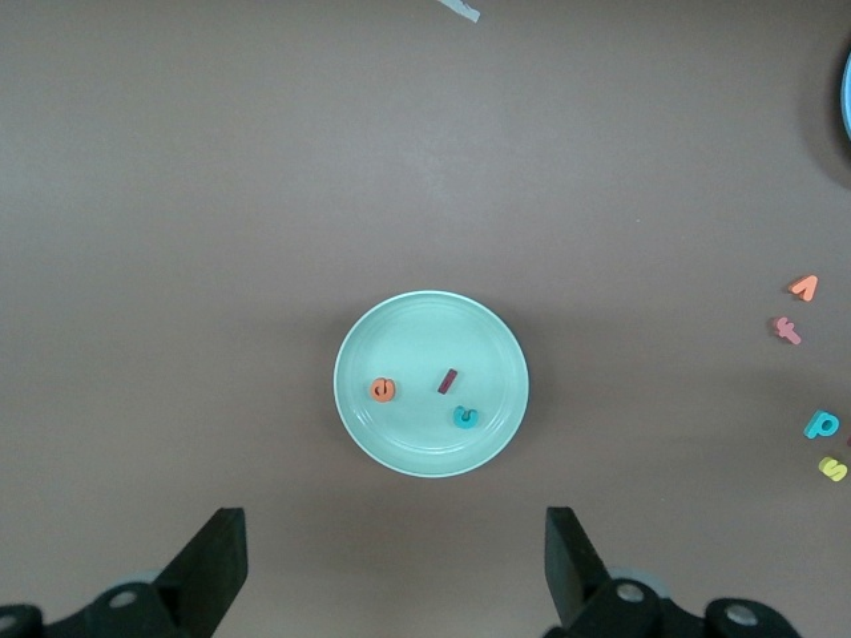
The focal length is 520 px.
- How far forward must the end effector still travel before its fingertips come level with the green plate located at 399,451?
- 14.9 in
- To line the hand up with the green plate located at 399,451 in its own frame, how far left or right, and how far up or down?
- 0.9 in to the left, 4.2 in down
